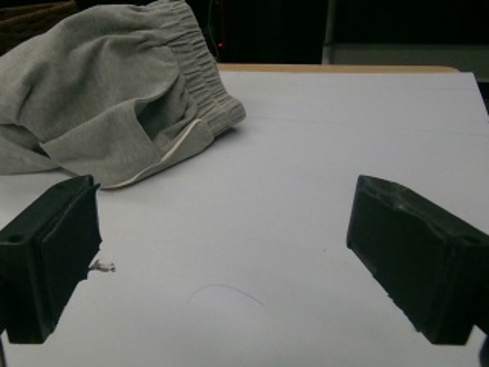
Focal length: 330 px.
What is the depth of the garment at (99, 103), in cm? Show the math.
Actual size ≈ 15.4 cm
Endpoints: (59, 23), (137, 179)
Size in pixels = √((137 - 59)² + (179 - 23)²) = 174 px
Depth = focal length × actual size / size in pixels = 330 × 15.4 / 174 = 29.2 cm
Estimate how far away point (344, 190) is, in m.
0.24
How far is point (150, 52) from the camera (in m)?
0.31
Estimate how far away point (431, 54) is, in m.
1.39
